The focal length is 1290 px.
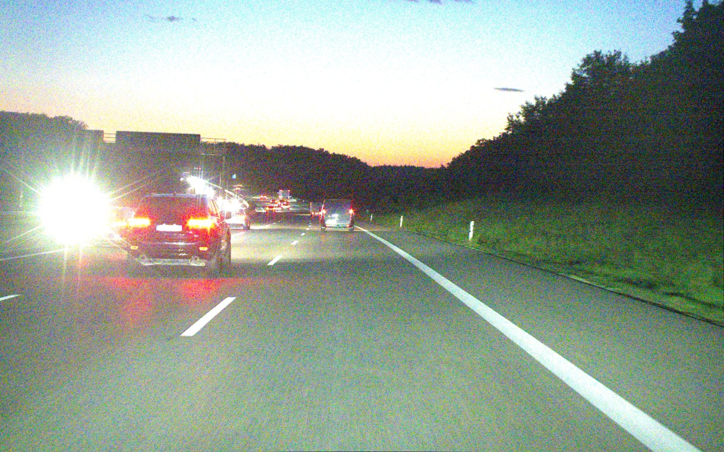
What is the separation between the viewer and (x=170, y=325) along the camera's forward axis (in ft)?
53.0

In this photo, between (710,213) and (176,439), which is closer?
(176,439)

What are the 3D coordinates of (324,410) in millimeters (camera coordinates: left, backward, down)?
(258, -9642, 1401)

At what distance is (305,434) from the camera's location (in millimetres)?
8698

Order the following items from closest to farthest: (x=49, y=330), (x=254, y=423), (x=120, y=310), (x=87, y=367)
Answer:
(x=254, y=423) → (x=87, y=367) → (x=49, y=330) → (x=120, y=310)

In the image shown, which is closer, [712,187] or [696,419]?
[696,419]

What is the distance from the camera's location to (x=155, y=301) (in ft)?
65.5

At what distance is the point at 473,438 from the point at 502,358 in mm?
4637

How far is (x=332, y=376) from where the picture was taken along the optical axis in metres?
11.6

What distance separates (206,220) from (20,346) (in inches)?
437

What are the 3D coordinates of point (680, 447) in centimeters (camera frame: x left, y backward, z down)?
(-206, -830, 145)

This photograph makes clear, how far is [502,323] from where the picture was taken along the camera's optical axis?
55.9 feet

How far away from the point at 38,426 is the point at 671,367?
6.34 m

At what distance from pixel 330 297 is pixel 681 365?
31.3 feet

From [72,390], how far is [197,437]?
229cm

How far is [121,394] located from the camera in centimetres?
1037

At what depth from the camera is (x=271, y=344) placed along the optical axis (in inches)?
557

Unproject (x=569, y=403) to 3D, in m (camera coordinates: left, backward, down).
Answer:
(-1.66, -10.21, 1.43)

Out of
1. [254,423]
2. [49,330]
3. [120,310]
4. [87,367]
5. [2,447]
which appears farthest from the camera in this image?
[120,310]

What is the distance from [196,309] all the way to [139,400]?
8344mm

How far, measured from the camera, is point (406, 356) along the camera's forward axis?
43.3 feet

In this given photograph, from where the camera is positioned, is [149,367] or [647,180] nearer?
[149,367]

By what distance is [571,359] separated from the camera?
1308cm
